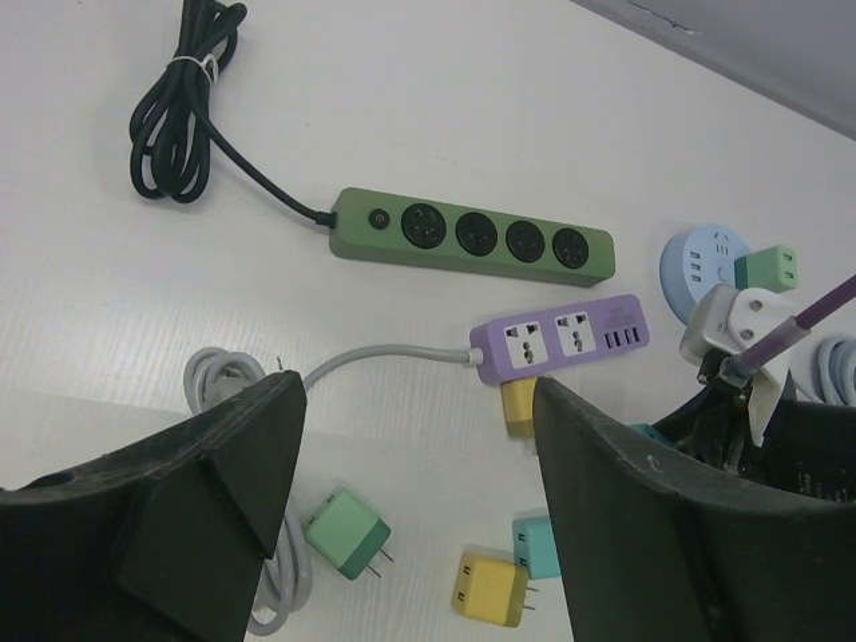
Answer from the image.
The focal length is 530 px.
**If this photo were rotated 90 degrees counterclockwise, would the round blue socket hub be below or above the purple power strip?
Options: above | below**
above

**Relative to the round blue socket hub, is the camera's pointing error a leftward one?
Options: no | yes**
yes

**Relative to the gripper, which way, right or left in the camera view, is the purple power strip's sideways misalignment?
Options: left | right**
right

